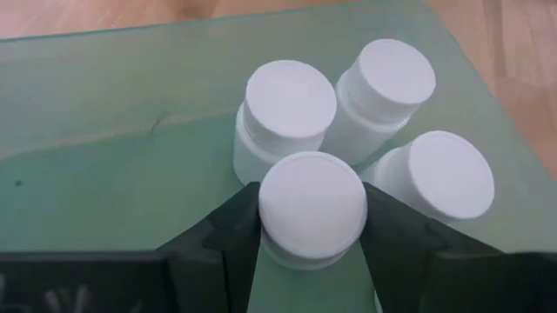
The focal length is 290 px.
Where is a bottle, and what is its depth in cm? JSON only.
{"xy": [385, 86], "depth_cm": 11.8}
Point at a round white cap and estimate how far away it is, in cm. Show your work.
Location: (312, 192)
Endpoints: (259, 206), (365, 206)
Span in pixels = 365 - 259 = 106 px
Real span: about 3.5 cm
Depth = focal length * real span / span in pixels = 290 * 3.5 / 106 = 9.6 cm
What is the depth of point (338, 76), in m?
0.210
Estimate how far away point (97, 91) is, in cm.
17.1
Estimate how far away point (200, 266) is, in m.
0.053
